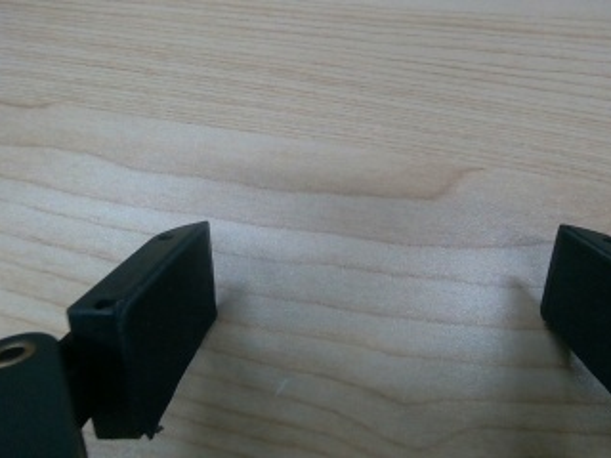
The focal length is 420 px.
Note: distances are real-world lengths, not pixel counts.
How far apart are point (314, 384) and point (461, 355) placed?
34mm

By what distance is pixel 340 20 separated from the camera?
0.477 feet

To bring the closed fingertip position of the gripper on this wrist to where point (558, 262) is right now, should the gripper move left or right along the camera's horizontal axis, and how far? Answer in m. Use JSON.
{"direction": "right", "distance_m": 0.033}

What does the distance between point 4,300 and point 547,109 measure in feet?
0.518

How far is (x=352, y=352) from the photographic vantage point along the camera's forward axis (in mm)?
95

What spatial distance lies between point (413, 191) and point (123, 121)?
0.091m

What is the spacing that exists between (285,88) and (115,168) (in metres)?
0.056

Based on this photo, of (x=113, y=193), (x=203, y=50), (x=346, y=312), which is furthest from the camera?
(x=203, y=50)

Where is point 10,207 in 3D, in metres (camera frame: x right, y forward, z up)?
(-0.082, 0.121, 0.006)

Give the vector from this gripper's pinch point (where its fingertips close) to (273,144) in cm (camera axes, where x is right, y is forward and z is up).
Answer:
(-2.7, 1.2, 3.1)

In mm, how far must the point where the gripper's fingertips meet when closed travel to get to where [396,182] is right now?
21

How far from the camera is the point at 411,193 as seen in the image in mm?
111

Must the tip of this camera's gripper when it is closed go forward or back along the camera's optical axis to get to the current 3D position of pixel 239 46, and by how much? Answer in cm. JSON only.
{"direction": "forward", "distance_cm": 3.2}

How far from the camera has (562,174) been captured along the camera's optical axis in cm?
11.0

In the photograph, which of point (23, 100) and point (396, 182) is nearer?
point (396, 182)

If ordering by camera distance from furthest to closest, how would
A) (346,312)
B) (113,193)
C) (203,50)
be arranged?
(203,50) > (113,193) > (346,312)

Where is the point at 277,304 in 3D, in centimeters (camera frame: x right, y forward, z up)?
(-0.6, 10.1, -1.8)

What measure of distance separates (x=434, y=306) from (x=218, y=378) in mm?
53

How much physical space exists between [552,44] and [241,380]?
0.141 meters

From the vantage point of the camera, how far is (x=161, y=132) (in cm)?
12.9

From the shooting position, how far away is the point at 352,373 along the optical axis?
0.304ft

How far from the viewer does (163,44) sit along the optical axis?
147 millimetres

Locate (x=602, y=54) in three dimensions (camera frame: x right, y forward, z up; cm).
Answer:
(9.8, 12.8, 5.7)

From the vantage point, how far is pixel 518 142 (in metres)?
0.116

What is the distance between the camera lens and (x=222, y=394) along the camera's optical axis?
0.094m

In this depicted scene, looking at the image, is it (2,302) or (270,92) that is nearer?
(2,302)

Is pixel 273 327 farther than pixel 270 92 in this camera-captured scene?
No
